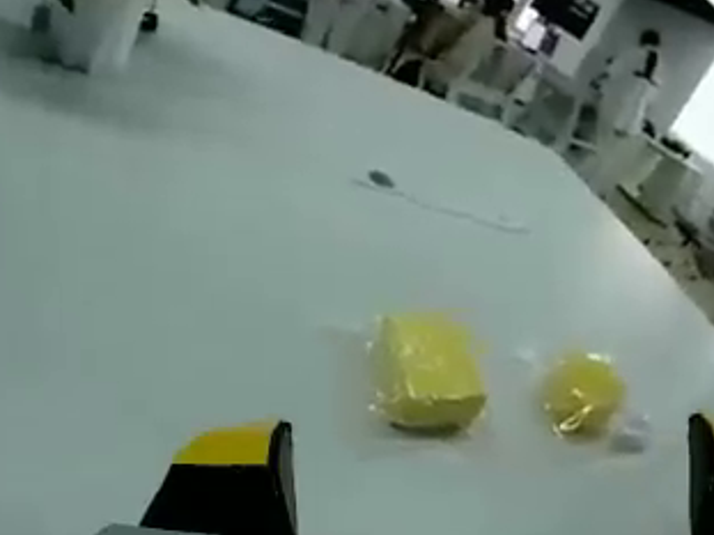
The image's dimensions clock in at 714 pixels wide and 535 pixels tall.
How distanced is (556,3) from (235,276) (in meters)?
3.82

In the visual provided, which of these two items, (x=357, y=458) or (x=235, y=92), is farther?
(x=235, y=92)

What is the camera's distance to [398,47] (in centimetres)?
345.4

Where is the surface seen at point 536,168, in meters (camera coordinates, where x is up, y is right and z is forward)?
(0.239, 0.432, 1.107)

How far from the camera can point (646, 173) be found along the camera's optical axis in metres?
4.29

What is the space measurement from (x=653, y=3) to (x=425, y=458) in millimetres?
7117

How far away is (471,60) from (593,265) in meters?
2.19

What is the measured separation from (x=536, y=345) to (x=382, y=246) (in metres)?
0.21

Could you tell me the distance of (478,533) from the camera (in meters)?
0.30

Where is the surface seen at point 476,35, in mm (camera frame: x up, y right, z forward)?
(1345, 649, 2532)

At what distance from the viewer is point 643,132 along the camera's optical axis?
4019 mm

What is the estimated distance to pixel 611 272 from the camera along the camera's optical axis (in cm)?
79.0

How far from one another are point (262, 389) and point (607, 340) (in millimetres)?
465

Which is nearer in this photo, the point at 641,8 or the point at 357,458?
the point at 357,458

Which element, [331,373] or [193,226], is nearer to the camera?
[331,373]

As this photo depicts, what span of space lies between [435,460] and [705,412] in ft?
1.48

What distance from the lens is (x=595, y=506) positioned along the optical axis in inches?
13.84

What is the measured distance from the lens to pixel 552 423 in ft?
1.39

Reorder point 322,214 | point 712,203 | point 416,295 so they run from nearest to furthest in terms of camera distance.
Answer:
point 416,295, point 322,214, point 712,203

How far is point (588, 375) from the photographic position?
0.44 m

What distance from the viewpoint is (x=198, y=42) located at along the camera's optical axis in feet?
2.65

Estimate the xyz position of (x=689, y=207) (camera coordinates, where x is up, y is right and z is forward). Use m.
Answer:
(0.541, 3.353, 4.079)

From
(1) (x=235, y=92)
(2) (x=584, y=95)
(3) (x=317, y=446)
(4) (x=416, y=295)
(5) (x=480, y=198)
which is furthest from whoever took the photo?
(2) (x=584, y=95)
